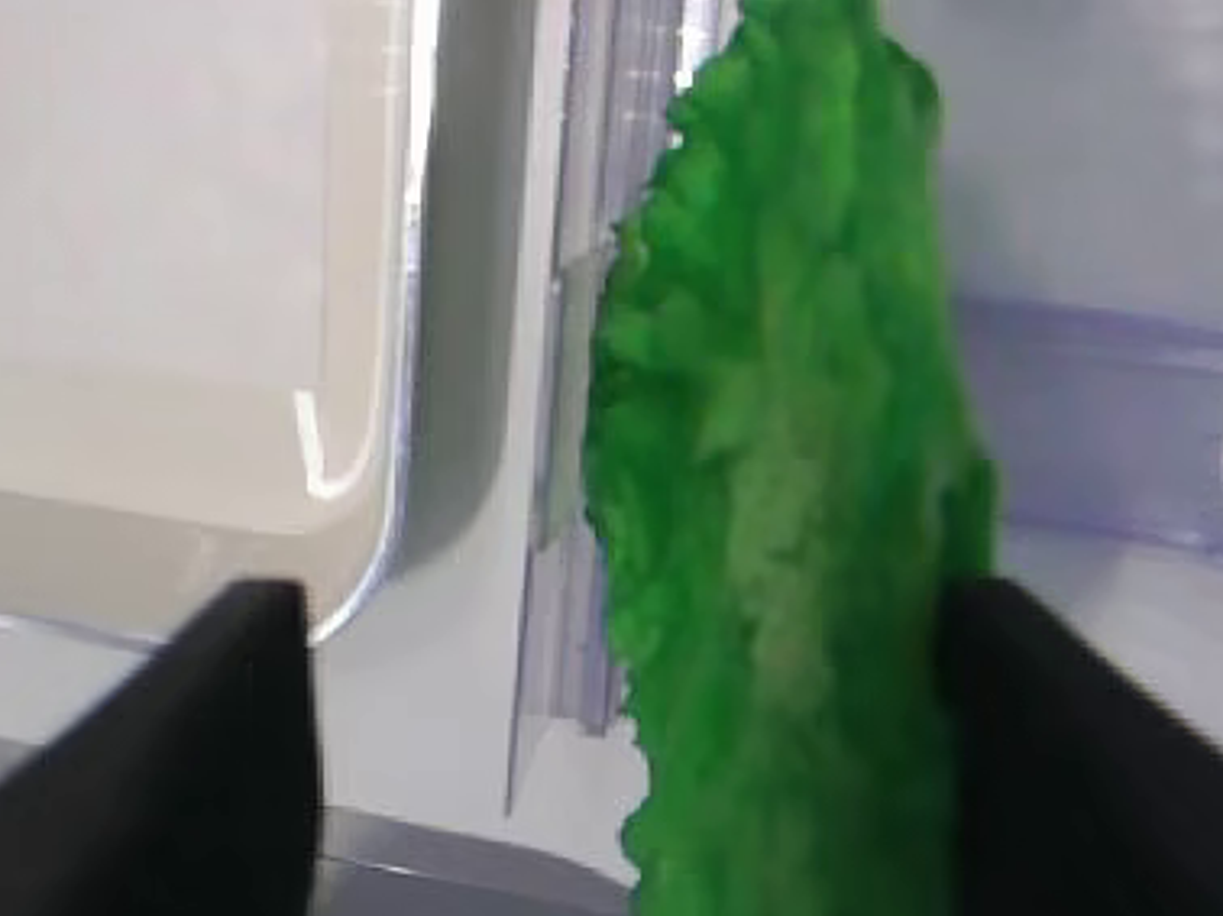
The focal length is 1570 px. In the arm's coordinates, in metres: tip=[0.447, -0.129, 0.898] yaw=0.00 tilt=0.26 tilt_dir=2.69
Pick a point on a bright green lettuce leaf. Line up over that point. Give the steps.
Bright green lettuce leaf: pixel (797, 885)
Spot straight below the gripper: (795, 329)
Gap right in the image ≈ 0.014 m
Gap up in the image ≈ -0.018 m
Image right, in the arm's axes = (cos(yaw), sin(yaw)) = (cos(0.00), sin(0.00)) = (1.000, 0.000)
Image up, in the arm's axes = (-sin(yaw), cos(yaw)) = (0.000, 1.000)
Move = gap right * image right + gap up * image up = 0.014 * (1.000, 0.000) + (-0.018) * (0.000, 1.000) = (0.014, -0.018) m
Target = tip + move = (0.447, -0.129) + (0.014, -0.018) = (0.461, -0.147) m
Distance to move = sqrt(0.014^2 + (-0.018)^2) = 0.023 m
Lined up already (within 0.02 m)? 0.023 >= 0.02, so no
